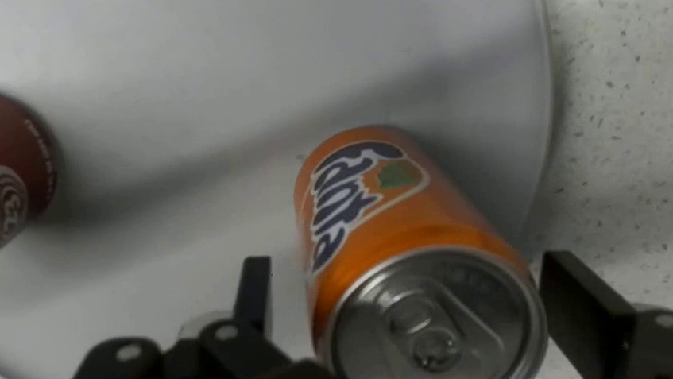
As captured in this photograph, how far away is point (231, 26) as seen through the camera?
0.208 meters

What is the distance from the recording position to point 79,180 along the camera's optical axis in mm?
221

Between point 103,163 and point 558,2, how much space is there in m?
0.178

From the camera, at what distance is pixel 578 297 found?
0.474 ft

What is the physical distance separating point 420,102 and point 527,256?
0.278ft

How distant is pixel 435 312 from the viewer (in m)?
0.136

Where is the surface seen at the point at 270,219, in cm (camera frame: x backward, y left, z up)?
(-23.3, 2.7, -1.2)

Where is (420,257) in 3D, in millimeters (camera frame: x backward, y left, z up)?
(-133, -19, -16)

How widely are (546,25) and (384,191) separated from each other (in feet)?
0.320

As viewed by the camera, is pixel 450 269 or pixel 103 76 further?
pixel 103 76

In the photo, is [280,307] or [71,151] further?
[280,307]

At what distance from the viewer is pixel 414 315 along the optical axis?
0.135 metres

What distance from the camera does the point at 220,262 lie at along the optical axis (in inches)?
9.35

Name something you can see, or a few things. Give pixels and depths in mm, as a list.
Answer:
- orange Fanta can (373, 201): 154 mm
- round grey plate (182, 33): 207 mm

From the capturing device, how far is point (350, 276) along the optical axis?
13.4cm

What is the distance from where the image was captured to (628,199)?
0.246 m

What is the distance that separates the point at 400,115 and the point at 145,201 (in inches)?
4.14

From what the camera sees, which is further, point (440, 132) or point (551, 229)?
point (551, 229)
